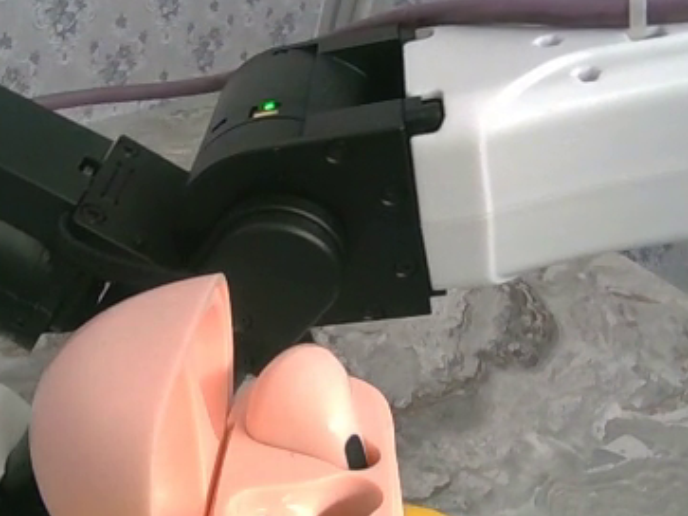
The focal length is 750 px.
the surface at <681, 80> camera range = 0.176 m
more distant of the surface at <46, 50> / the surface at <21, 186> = the surface at <46, 50>
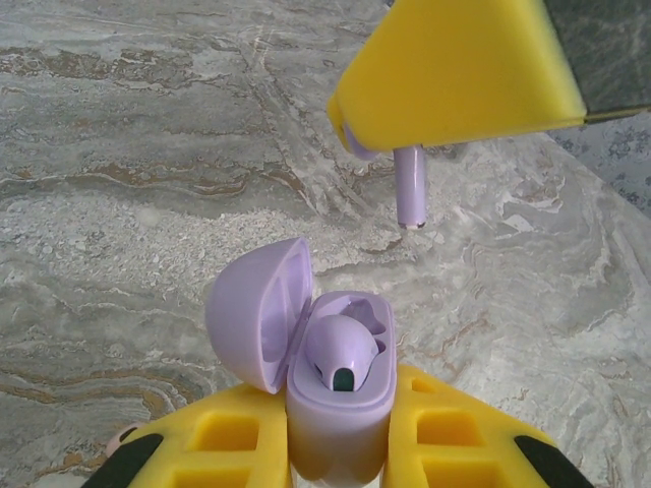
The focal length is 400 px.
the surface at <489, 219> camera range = 0.344 m
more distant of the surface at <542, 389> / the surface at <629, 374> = the surface at <629, 374>
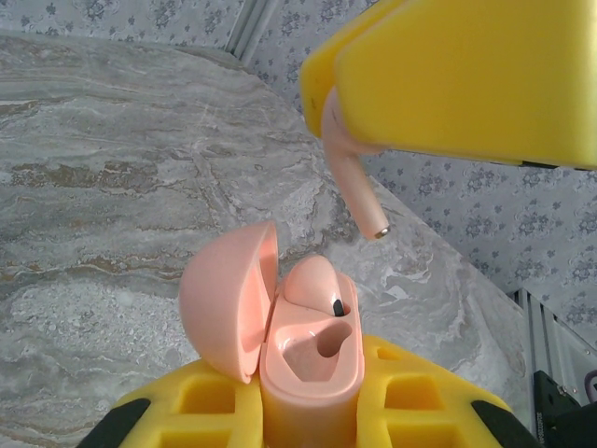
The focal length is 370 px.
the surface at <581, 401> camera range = 0.498 m
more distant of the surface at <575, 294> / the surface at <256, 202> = the surface at <575, 294>
